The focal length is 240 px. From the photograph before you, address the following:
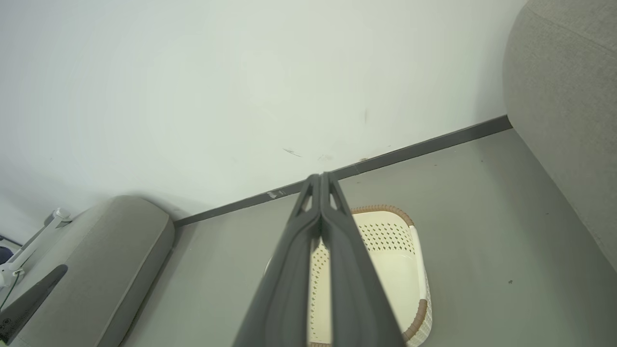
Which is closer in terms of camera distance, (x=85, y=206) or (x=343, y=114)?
(x=343, y=114)

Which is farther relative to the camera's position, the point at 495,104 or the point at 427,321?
the point at 495,104

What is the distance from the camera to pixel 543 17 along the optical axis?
0.285 metres

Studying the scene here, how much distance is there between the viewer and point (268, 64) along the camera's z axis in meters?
0.529

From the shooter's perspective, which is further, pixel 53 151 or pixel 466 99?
pixel 53 151

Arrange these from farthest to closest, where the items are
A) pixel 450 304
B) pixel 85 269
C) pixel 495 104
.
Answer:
pixel 85 269, pixel 495 104, pixel 450 304

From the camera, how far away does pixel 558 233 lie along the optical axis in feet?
1.256

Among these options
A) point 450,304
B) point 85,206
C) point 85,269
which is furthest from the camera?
point 85,206

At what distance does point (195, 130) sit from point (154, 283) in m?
0.705

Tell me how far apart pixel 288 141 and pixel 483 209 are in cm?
49.5

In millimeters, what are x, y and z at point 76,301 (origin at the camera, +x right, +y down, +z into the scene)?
(-700, 390, 666)

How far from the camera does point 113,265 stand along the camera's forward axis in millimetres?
764

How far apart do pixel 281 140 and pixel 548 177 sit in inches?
23.94

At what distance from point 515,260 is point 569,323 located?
10.6 centimetres

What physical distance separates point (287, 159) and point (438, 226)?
1.474ft

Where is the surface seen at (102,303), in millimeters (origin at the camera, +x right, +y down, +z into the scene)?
(-657, 418, 712)

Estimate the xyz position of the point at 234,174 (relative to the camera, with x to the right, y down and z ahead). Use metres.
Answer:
(-0.266, 0.010, 0.839)

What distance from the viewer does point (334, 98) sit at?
1.858ft

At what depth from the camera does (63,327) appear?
0.623 meters

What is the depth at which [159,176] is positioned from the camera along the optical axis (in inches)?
36.06

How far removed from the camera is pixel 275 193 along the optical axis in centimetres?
88.1

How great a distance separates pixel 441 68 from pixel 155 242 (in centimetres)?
110.2

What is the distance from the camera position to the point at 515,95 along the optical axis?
0.388m
